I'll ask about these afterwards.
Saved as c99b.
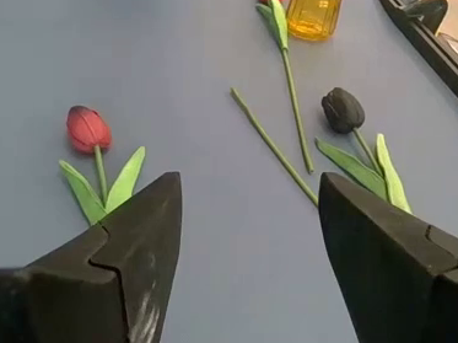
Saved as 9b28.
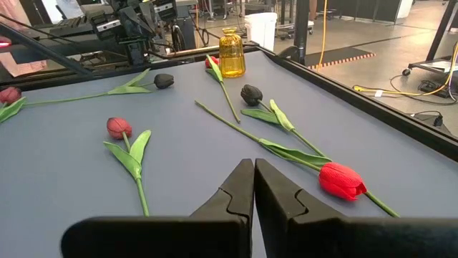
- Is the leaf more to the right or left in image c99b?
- Right.
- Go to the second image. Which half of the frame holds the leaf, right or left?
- Left.
